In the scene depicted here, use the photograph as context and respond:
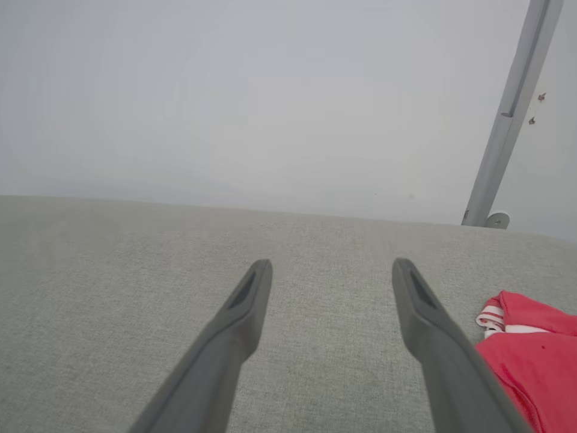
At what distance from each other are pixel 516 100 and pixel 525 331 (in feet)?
1.429

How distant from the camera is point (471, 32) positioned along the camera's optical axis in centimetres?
40.5

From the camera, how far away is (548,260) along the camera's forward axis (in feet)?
1.026

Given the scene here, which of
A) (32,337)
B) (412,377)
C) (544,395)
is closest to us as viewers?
(544,395)

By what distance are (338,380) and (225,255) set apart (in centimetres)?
18.3

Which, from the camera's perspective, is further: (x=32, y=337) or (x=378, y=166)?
(x=378, y=166)

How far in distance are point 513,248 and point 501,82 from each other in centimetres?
28.2

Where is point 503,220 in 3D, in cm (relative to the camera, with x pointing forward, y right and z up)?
(59.8, 47.1, -0.9)

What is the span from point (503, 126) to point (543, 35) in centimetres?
14.5

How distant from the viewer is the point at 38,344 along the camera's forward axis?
0.266 m

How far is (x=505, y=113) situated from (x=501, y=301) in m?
0.393

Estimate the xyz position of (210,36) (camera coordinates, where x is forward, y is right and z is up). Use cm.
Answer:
(47.1, -11.9, 27.8)

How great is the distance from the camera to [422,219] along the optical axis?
57.6 cm

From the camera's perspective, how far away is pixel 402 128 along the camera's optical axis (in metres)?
0.494

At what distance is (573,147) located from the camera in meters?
0.496

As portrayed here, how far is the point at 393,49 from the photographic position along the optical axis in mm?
435

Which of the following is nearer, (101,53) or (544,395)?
(544,395)

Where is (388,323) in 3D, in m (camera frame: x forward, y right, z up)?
(0.249, 0.087, -0.093)

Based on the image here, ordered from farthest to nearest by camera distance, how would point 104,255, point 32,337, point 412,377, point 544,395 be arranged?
point 104,255 > point 32,337 > point 412,377 > point 544,395

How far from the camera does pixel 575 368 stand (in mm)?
163

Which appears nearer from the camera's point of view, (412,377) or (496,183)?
(412,377)

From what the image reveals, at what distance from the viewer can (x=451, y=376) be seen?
0.061 m

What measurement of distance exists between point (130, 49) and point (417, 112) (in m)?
0.481
